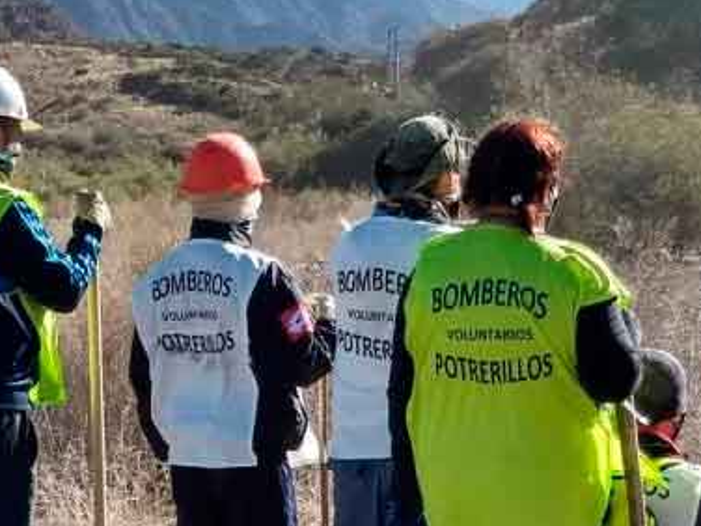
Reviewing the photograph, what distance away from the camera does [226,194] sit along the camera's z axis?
4.04m

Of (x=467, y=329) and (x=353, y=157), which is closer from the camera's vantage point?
(x=467, y=329)

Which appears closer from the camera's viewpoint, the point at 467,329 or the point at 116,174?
the point at 467,329

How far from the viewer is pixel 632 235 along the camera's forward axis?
1211 centimetres

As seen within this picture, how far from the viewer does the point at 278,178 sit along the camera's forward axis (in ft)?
72.3

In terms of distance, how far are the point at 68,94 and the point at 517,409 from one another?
36484mm

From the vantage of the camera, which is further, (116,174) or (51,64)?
(51,64)

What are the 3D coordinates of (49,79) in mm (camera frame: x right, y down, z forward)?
(-8225, -5008, 40985)

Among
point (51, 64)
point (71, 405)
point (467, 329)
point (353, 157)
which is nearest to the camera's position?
point (467, 329)

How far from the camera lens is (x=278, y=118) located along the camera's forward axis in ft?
93.7

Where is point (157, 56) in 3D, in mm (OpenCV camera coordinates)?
(-5965, -6370, 46309)

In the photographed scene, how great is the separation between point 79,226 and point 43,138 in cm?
2666

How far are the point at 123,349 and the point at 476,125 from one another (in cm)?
1498

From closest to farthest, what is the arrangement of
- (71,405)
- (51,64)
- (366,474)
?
1. (366,474)
2. (71,405)
3. (51,64)

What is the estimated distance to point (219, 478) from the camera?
13.2 ft

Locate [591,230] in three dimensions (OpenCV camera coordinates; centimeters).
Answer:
(210, -28, 1272)

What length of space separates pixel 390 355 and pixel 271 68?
1730 inches

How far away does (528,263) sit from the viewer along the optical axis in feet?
10.3

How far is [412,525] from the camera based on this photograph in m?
3.52

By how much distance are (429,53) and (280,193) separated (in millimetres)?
20172

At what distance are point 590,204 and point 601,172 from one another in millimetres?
365

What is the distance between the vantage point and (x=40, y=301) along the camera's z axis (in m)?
4.13

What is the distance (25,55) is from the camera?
146 ft
